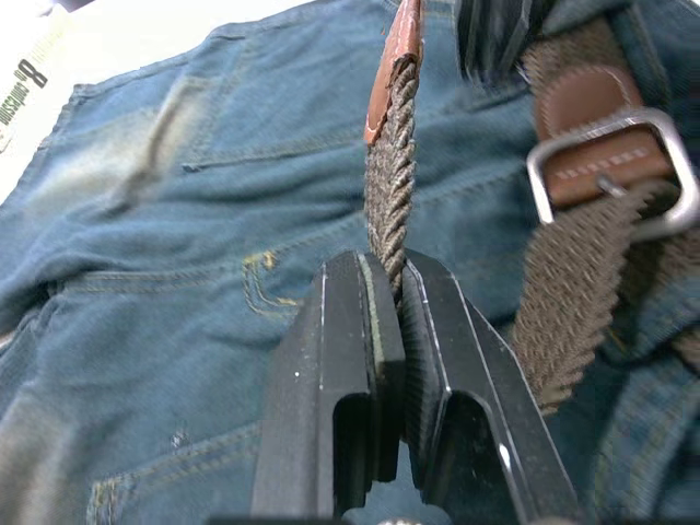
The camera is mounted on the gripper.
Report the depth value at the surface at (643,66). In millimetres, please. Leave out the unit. 161
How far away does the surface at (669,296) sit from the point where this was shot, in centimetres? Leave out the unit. 11.1
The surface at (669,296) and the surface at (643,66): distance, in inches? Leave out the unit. 4.0
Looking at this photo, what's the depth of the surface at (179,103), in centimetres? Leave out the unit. 32.3
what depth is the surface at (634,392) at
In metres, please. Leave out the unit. 0.110
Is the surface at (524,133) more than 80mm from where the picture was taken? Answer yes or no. Yes.
